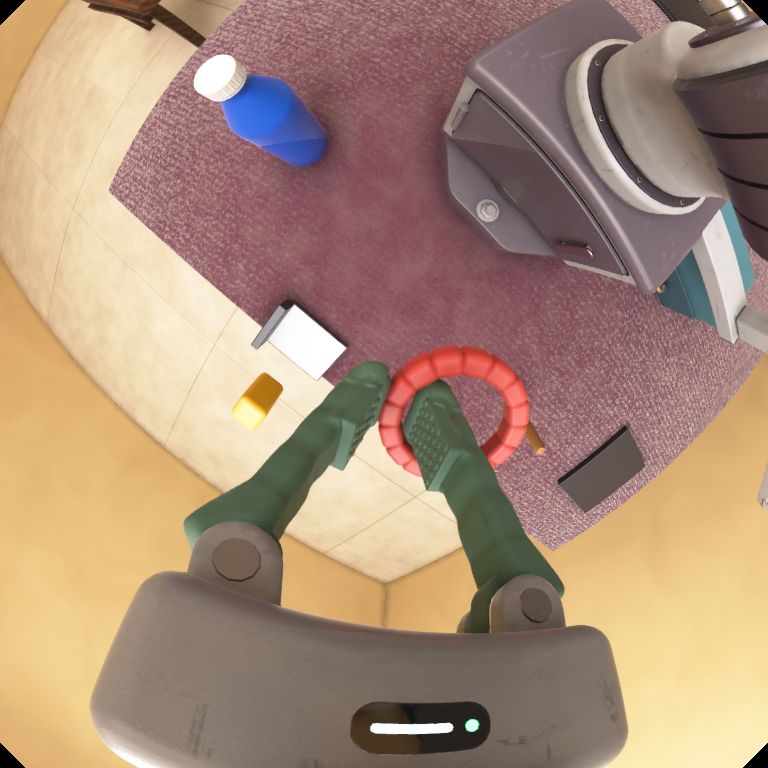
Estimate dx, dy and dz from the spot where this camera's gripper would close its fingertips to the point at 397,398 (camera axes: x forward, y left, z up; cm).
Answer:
(-1.1, 0.1, 0.1)

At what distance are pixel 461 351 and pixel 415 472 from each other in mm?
60

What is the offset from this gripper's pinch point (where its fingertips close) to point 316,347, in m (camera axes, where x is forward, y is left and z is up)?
(0.280, 0.096, 0.055)

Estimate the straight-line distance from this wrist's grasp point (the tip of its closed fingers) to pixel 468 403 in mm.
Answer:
344

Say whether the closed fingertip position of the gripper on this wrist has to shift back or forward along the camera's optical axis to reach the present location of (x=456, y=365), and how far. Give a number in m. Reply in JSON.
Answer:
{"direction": "back", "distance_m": 0.019}

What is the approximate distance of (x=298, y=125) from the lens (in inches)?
8.16

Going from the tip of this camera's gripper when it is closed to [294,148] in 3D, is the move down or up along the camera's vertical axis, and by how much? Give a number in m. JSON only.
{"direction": "up", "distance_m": 0.238}

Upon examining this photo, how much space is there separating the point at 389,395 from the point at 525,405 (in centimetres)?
5.7

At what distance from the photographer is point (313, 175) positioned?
1.062ft

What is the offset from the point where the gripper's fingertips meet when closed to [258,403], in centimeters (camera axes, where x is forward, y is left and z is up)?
(11.5, 11.1, -1.0)

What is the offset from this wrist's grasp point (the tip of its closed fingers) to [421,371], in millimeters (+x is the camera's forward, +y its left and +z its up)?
(-17, -8, 11)

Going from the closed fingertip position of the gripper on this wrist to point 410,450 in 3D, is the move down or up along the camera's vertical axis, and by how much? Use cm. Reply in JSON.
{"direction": "down", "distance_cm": 2.3}

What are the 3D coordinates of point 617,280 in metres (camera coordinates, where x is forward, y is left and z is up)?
(0.355, -0.339, 0.150)

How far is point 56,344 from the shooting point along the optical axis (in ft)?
3.904

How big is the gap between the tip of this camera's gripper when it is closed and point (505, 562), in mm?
82

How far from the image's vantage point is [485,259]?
0.363m

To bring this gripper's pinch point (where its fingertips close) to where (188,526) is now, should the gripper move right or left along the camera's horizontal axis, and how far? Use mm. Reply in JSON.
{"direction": "left", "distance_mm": 46}

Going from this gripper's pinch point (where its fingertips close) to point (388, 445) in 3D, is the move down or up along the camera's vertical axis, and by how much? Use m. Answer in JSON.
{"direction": "down", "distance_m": 0.020}

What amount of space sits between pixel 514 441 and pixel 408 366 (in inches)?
2.32

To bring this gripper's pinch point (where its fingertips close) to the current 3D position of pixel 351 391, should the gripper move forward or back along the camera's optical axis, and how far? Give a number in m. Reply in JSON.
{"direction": "back", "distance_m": 0.025}
